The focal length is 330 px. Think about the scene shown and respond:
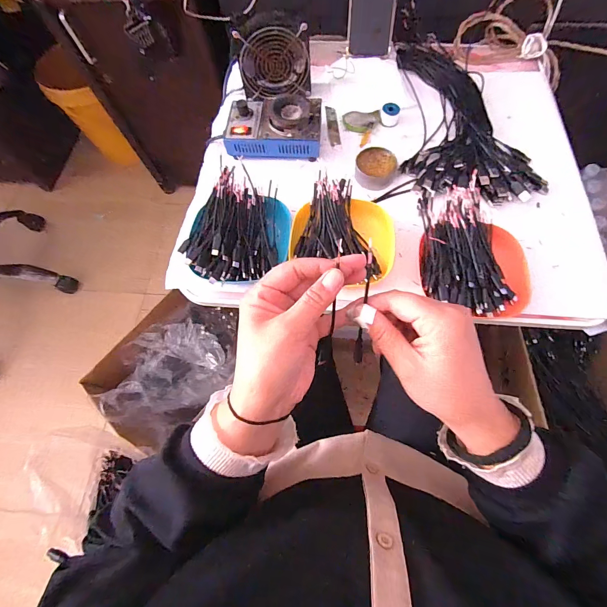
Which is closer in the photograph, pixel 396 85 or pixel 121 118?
pixel 396 85

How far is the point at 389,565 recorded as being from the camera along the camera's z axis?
0.715 ft

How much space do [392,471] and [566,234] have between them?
41.1 cm

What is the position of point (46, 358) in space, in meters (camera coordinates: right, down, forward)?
(-0.768, 0.163, 1.034)

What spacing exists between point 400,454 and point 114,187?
1.277 meters

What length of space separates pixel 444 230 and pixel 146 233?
1.026m

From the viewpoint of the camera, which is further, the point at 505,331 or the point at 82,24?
the point at 82,24

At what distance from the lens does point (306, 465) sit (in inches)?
13.95

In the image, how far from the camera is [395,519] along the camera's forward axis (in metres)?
0.256

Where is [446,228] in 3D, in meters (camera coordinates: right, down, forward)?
(0.189, -0.099, 0.417)

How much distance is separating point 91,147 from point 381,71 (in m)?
1.124

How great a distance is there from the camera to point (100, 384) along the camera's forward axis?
0.705m

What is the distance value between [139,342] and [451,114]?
757 millimetres

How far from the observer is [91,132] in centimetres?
111.7

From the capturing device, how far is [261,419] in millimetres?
245

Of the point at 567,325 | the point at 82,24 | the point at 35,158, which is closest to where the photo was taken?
the point at 567,325

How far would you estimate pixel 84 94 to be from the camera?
1.019 meters

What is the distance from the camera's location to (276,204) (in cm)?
47.3

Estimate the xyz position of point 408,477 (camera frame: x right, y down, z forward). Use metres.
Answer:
(0.106, 0.174, 0.324)

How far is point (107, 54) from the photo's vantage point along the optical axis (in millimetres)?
773

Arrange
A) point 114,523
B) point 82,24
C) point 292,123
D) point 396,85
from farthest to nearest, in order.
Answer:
point 82,24 > point 396,85 > point 292,123 > point 114,523

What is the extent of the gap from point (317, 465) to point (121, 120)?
3.370 ft

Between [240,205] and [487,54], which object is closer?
[240,205]
